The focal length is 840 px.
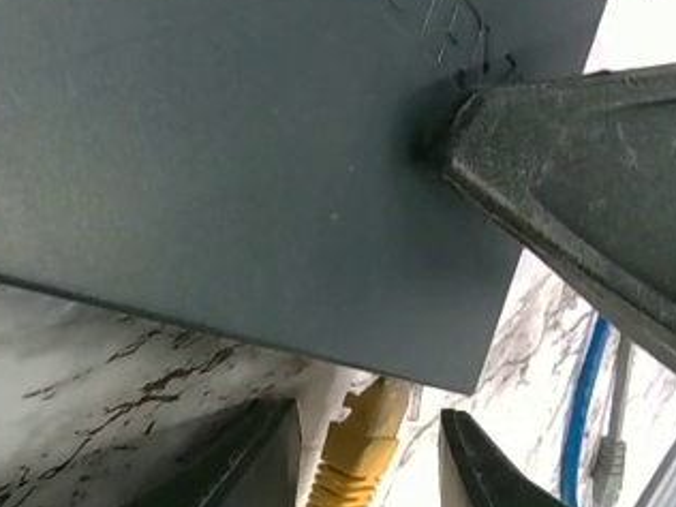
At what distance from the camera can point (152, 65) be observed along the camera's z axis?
7.6 centimetres

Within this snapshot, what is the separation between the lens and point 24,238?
0.230ft

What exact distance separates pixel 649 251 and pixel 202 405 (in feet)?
0.24

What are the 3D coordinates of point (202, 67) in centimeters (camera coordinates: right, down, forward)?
(-1.3, -1.7, 8.1)

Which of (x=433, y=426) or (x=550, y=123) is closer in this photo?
(x=550, y=123)

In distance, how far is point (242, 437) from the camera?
11.9cm

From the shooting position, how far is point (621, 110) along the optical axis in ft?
0.38

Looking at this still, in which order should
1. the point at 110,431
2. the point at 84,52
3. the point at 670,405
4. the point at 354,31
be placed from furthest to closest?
the point at 670,405
the point at 110,431
the point at 354,31
the point at 84,52

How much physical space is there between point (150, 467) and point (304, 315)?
41 millimetres

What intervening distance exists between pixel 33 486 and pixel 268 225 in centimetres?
4.9

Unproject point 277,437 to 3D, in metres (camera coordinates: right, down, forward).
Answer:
(-0.010, 0.030, 0.134)

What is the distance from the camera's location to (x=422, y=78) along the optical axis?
114 mm

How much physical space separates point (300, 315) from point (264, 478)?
35 millimetres

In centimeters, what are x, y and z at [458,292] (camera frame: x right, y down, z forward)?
(2.1, 0.7, 14.2)

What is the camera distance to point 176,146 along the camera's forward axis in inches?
3.17

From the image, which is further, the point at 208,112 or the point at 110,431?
the point at 110,431

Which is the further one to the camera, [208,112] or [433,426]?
[433,426]

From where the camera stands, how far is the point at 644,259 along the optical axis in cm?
12.2

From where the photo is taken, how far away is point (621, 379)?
0.35m

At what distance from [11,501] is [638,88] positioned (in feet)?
0.33

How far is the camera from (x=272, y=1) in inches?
3.40

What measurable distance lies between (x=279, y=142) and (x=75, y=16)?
0.092 ft

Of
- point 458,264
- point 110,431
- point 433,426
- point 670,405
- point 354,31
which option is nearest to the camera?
point 354,31
